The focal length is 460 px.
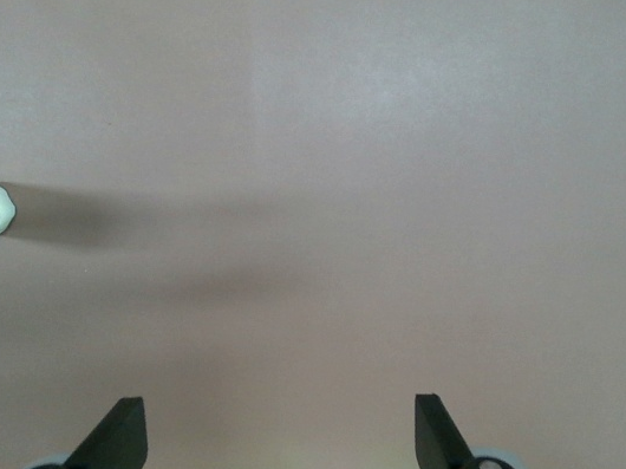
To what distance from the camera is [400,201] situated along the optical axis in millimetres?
606

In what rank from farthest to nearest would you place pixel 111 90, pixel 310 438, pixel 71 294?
pixel 310 438, pixel 71 294, pixel 111 90

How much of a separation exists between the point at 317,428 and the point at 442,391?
0.193 m

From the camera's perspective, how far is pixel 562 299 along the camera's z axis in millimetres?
635

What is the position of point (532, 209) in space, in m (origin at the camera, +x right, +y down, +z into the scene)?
(0.292, -0.033, 0.608)

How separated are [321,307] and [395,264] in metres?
0.118

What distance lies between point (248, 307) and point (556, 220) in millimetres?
435

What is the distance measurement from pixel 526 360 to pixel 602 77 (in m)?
0.393

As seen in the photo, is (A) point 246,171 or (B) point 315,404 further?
(B) point 315,404

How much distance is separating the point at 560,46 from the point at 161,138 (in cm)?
51.5

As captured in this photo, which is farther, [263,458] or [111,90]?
[263,458]

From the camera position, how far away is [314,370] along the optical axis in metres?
0.659

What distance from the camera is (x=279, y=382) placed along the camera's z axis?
0.663m

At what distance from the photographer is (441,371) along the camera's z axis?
2.162ft

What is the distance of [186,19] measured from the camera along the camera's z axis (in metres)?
0.557

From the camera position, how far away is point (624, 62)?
568 millimetres

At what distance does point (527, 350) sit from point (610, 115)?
0.334 m

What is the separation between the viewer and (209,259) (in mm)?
623

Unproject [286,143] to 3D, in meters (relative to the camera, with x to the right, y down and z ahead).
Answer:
(-0.034, -0.117, 0.589)

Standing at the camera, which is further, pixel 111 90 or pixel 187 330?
pixel 187 330

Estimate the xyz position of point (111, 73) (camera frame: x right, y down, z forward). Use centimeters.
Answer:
(-25.3, -20.2, 57.1)

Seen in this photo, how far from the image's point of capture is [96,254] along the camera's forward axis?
0.621 m

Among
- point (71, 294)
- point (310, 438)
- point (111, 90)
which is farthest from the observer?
point (310, 438)
